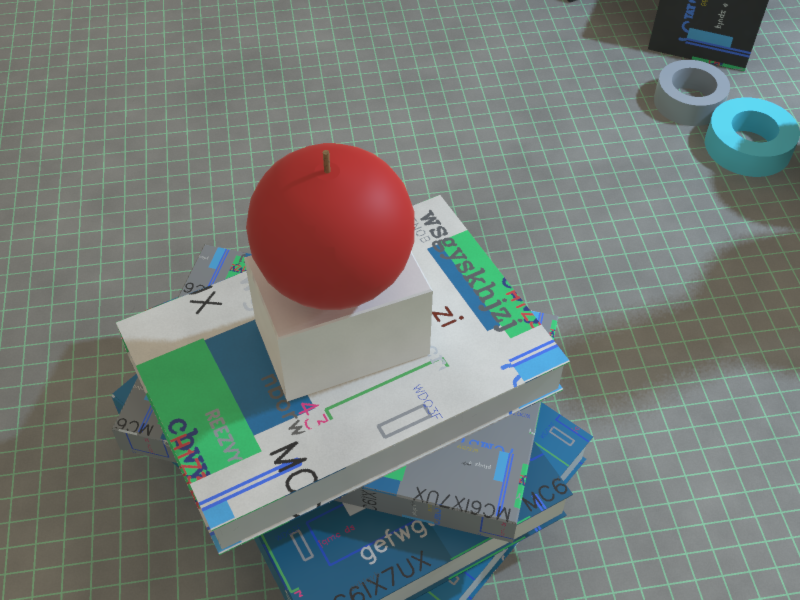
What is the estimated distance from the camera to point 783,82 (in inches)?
29.45

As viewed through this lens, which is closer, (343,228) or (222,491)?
(343,228)

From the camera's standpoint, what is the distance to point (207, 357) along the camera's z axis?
0.478 metres

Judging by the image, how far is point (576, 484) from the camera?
54.3 centimetres

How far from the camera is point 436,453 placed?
1.560 feet

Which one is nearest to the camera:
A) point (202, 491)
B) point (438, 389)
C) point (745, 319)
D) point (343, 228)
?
point (343, 228)

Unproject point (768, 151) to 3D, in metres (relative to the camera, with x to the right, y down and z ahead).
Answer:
(0.247, -0.099, 0.675)

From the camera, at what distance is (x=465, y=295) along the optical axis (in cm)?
50.2

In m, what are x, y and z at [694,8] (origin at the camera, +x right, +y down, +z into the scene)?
(0.213, -0.211, 0.730)

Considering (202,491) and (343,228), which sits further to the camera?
(202,491)

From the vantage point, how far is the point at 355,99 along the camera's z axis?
0.734 m

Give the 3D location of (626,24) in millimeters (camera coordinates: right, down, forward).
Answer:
(178, -216, 790)

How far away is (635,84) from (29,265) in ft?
1.458

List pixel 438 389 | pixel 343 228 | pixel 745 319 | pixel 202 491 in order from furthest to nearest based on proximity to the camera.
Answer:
1. pixel 745 319
2. pixel 438 389
3. pixel 202 491
4. pixel 343 228

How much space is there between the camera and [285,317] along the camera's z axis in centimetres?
43.1

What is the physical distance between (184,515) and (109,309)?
151 mm

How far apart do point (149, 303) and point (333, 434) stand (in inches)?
8.44

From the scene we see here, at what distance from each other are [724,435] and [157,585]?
0.315 m

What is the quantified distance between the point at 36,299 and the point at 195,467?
23.4cm

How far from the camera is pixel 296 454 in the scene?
446 millimetres

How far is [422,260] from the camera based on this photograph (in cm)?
51.6

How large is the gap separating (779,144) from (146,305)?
43.0 centimetres

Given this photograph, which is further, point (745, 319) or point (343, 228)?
point (745, 319)
